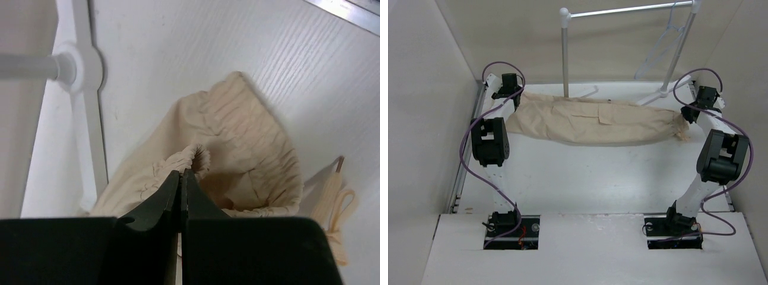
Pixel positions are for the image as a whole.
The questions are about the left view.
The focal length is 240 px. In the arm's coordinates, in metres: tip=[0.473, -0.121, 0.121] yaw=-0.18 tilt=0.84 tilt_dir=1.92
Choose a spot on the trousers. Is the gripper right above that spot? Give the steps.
Trousers: pixel (237, 142)
Spot straight below the gripper: (210, 160)
Offset right in the picture: about 0.009 m
Offset up in the picture: about 0.010 m
Picture right, in the arm's axes = (cos(yaw), sin(yaw)) = (cos(-0.18), sin(-0.18)) = (0.984, -0.179)
Picture up, in the arm's axes = (-sin(yaw), cos(yaw)) = (0.179, 0.984)
Move = offset right * picture right + offset up * picture up = 0.009 * (0.984, -0.179) + 0.010 * (0.179, 0.984) = (0.011, 0.008) m
Goal = tip + move = (0.473, -0.121) + (0.011, 0.008) = (0.484, -0.113) m
Length of the move = sqrt(0.011^2 + 0.008^2) = 0.014 m
Lined up (within 0.02 m)? 0.014 < 0.02, so yes
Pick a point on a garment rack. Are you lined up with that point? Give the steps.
Garment rack: pixel (76, 68)
Spot straight below the gripper: (210, 160)
Offset right in the picture: about -0.169 m
Offset up in the picture: about 0.085 m
Picture right, in the arm's axes = (cos(yaw), sin(yaw)) = (cos(-0.18), sin(-0.18)) = (0.984, -0.179)
Picture up, in the arm's axes = (-sin(yaw), cos(yaw)) = (0.179, 0.984)
Move = offset right * picture right + offset up * picture up = -0.169 * (0.984, -0.179) + 0.085 * (0.179, 0.984) = (-0.151, 0.114) m
Goal = tip + move = (0.473, -0.121) + (-0.151, 0.114) = (0.322, -0.007) m
Length of the move = sqrt((-0.151)^2 + 0.114^2) = 0.189 m
Lined up (within 0.02 m)? 0.189 >= 0.02, so no
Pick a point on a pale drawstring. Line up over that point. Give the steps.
Pale drawstring: pixel (338, 208)
Spot straight below the gripper: (210, 160)
Offset right in the picture: about 0.091 m
Offset up in the picture: about -0.040 m
Picture right, in the arm's axes = (cos(yaw), sin(yaw)) = (cos(-0.18), sin(-0.18)) = (0.984, -0.179)
Picture up, in the arm's axes = (-sin(yaw), cos(yaw)) = (0.179, 0.984)
Move = offset right * picture right + offset up * picture up = 0.091 * (0.984, -0.179) + (-0.040) * (0.179, 0.984) = (0.082, -0.056) m
Goal = tip + move = (0.473, -0.121) + (0.082, -0.056) = (0.555, -0.177) m
Length of the move = sqrt(0.082^2 + (-0.056)^2) = 0.099 m
Lined up to begin with (within 0.02 m)? 0.099 >= 0.02, so no
